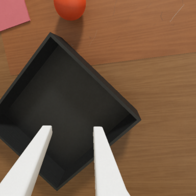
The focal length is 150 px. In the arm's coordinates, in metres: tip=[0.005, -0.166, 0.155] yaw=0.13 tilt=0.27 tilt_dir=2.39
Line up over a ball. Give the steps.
Ball: at (70, 8)
Going straight down, the gripper lands at: (96, 92)
Gap right in the image ≈ -0.032 m
Gap up in the image ≈ 0.111 m
Image right, in the arm's axes = (cos(yaw), sin(yaw)) = (cos(0.13), sin(0.13)) = (0.992, 0.130)
Image up, in the arm's axes = (-sin(yaw), cos(yaw)) = (-0.130, 0.992)
Move = gap right × image right + gap up × image up = -0.032 × (0.992, 0.130) + 0.111 × (-0.130, 0.992) = (-0.046, 0.106) m
Target = tip + move = (0.005, -0.166) + (-0.046, 0.106) = (-0.041, -0.060) m
Distance to move = √((-0.046)² + 0.106²) = 0.116 m
Lined up already (within 0.02 m)? 0.116 ≥ 0.02, so no
